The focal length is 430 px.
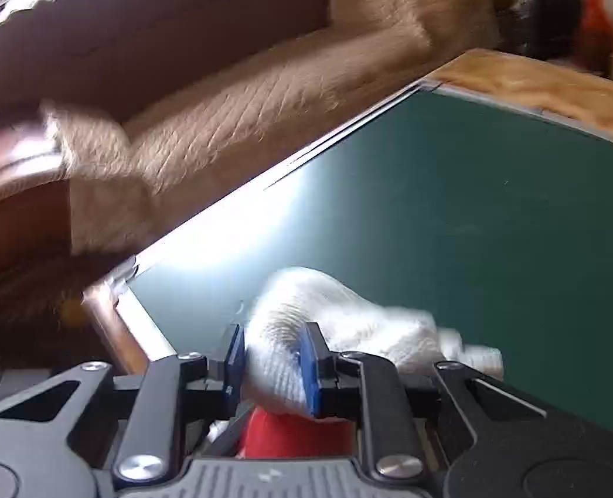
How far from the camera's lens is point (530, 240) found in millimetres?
411

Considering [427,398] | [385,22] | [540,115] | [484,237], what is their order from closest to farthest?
[427,398]
[484,237]
[540,115]
[385,22]

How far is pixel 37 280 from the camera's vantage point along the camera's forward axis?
2.538 feet

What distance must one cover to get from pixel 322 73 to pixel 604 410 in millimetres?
1058

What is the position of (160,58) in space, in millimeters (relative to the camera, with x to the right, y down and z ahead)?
(-495, -664, 1343)

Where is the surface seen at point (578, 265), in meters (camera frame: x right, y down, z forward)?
(0.273, 0.017, 0.372)

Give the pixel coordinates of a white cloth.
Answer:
[326,336]

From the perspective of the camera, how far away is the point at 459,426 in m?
0.073

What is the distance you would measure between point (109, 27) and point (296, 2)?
2.526 ft

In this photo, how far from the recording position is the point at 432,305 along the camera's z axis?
38.0cm

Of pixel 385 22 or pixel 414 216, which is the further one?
pixel 385 22

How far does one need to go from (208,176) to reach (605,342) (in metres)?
0.819

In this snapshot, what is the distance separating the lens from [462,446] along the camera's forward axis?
0.069 meters

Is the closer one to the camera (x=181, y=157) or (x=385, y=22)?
(x=181, y=157)

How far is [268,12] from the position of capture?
60.46 inches

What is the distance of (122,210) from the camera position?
0.813m

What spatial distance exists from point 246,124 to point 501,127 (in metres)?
0.585

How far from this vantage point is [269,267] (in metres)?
0.457
